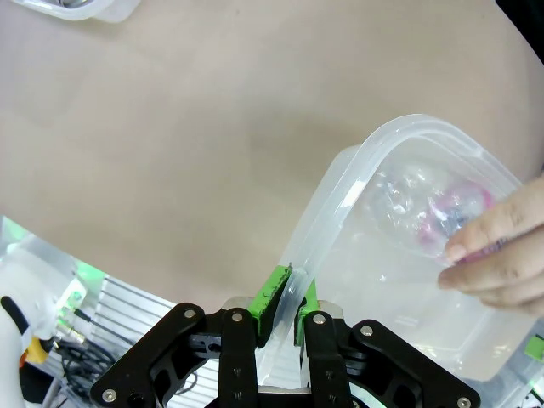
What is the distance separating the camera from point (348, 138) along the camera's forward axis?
0.334 meters

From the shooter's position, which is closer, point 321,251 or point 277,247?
point 321,251

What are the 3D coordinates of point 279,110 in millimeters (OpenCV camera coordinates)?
(8, -103, 316)

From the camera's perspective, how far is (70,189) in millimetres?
307

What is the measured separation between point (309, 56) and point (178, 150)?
0.568ft

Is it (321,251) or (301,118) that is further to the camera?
(301,118)

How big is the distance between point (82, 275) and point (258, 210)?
375 millimetres

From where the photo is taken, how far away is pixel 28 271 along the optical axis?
0.372 metres

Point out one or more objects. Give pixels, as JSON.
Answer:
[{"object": "lip", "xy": [340, 182]}, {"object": "bottle", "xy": [425, 213]}]

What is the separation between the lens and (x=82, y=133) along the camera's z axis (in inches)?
11.47

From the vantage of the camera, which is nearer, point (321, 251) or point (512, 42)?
point (321, 251)

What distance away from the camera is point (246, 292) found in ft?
1.228

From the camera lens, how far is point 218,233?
13.64 inches

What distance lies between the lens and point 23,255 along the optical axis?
1.278 feet

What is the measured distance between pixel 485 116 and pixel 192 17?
398 mm

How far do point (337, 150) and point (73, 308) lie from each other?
50.7cm

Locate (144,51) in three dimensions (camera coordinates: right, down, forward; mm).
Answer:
(-134, -165, 277)

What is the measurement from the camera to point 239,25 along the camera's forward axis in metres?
0.283
